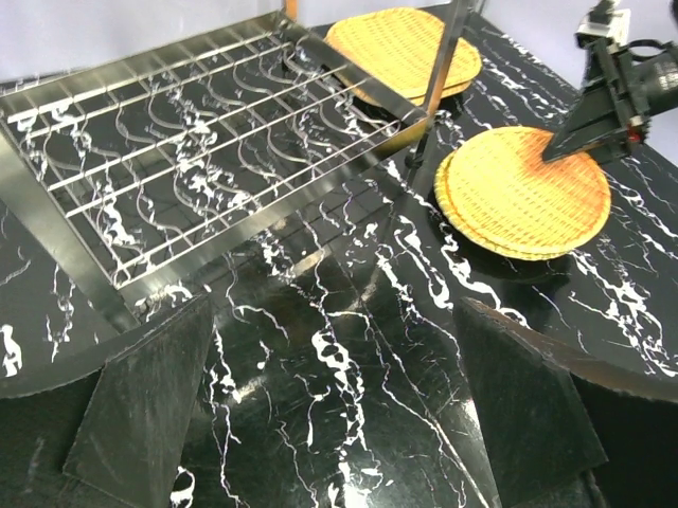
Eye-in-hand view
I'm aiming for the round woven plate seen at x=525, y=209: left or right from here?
right
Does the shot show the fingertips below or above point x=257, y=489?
above
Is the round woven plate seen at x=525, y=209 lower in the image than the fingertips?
no
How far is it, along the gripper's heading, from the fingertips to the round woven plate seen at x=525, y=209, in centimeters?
27.7
